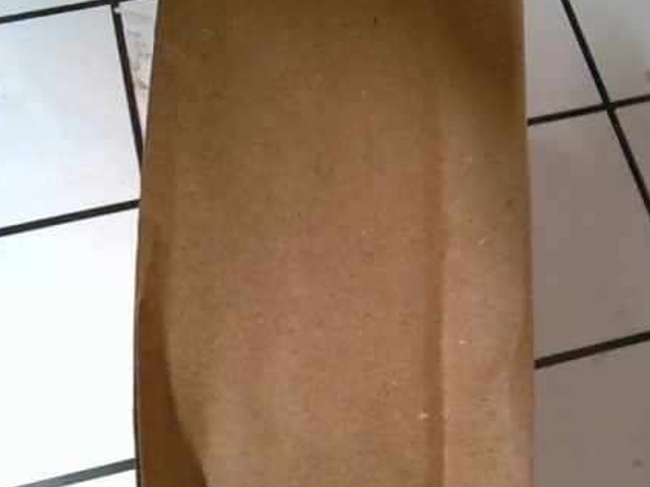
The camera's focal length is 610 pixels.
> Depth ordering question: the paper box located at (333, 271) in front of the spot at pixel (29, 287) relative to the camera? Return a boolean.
true
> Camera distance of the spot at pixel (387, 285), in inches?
2.7 in
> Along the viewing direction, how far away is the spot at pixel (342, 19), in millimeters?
77 mm
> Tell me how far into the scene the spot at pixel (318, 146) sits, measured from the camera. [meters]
0.073 m
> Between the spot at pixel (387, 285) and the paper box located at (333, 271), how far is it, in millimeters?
6 mm
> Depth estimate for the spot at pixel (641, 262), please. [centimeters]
24.4 cm
